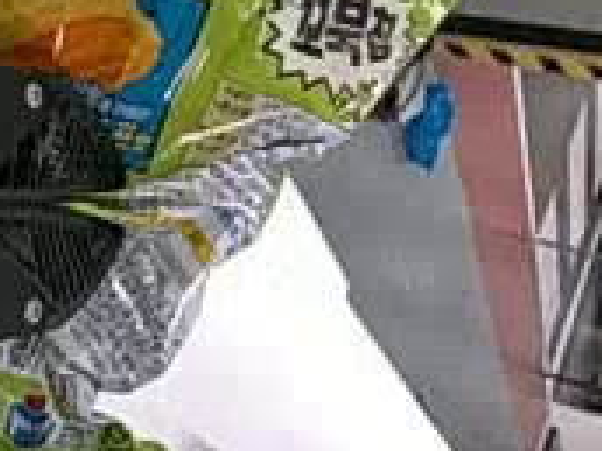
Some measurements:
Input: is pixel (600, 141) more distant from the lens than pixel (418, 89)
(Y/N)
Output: Y
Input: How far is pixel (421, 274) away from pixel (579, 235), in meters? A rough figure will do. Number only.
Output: 4.5
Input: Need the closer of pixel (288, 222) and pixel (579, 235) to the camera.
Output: pixel (288, 222)
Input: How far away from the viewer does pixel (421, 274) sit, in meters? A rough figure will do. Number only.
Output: 3.7
